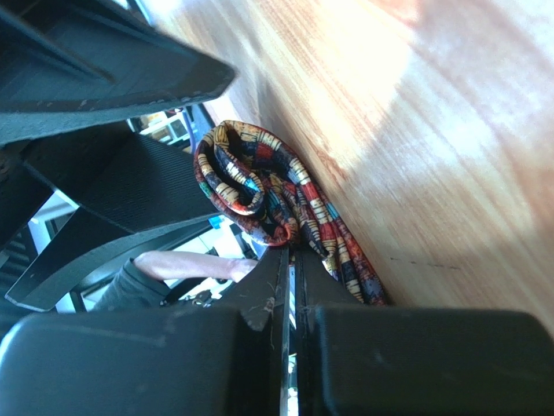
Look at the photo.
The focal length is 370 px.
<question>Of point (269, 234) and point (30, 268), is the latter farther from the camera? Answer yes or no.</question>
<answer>yes</answer>
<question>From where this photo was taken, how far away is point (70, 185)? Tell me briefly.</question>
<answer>18.6 centimeters from the camera.</answer>
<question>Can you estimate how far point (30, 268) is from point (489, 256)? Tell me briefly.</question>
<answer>About 19.8 centimeters apart.</answer>
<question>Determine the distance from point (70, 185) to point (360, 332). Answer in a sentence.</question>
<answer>They're about 18.9 centimeters apart.</answer>
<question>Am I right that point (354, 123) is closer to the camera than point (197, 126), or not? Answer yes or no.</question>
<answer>yes</answer>
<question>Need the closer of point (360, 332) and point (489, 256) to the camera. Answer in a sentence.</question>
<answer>Pretty sure it's point (360, 332).</answer>
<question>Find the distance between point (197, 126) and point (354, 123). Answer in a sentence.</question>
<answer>I get 41.2 centimeters.</answer>
